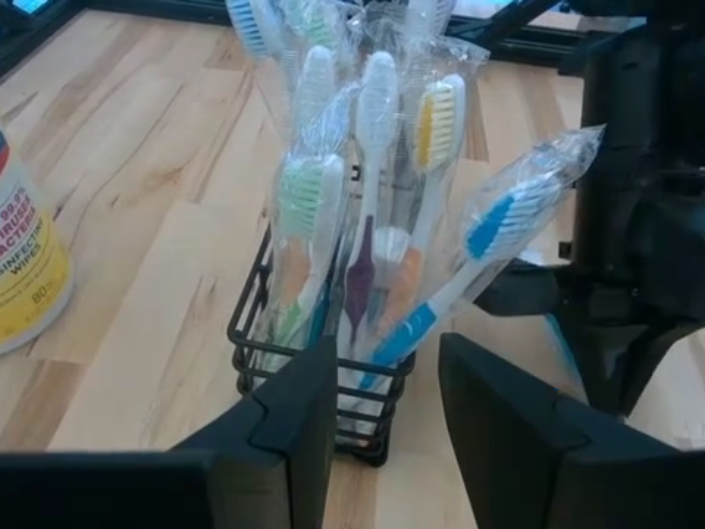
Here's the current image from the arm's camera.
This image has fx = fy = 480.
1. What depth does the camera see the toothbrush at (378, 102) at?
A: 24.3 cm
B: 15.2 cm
B
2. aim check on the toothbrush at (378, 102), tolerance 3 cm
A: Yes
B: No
B
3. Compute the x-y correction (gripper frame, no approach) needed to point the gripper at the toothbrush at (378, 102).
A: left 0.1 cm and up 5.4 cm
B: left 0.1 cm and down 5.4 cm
A
